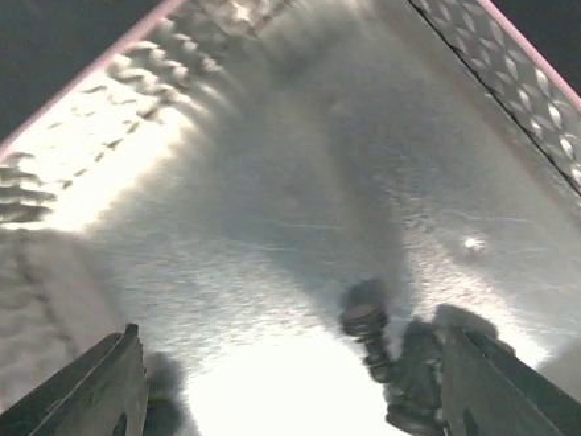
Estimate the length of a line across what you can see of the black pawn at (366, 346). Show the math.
Physical span: about 2.2 cm
Edges: (362, 303), (369, 370)
Apparent span = sqrt((369 - 362)^2 + (370 - 303)^2) = 67 px
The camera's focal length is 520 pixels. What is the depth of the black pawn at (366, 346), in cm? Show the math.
Distance from the camera = focal length * physical span / apparent span = 520 * 2.2 / 67 = 17.1 cm
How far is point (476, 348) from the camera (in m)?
0.086
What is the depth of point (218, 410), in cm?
17.7
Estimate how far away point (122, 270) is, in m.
0.189
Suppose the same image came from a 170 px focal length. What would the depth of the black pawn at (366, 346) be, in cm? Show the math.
Distance from the camera = focal length * physical span / apparent span = 170 * 2.2 / 67 = 5.6 cm
